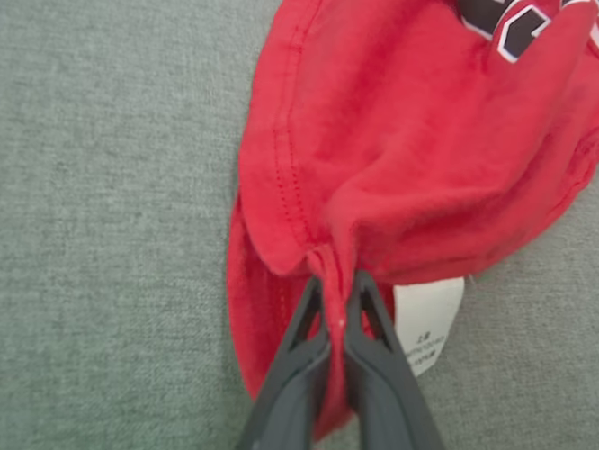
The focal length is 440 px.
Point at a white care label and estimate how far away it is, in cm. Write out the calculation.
Position in the image: (426, 327)
Opposite edges: (428, 283), (431, 366)
Size in the image = √((431 − 428)² + (366 − 283)²) = 83 px
Real size ≈ 2.5 cm
Distance from the camera = focal length × real size / size in the image = 440 × 2.5 / 83 = 13.3 cm
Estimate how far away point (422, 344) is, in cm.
12.3
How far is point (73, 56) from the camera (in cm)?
14.6
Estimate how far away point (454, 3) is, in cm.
22.9
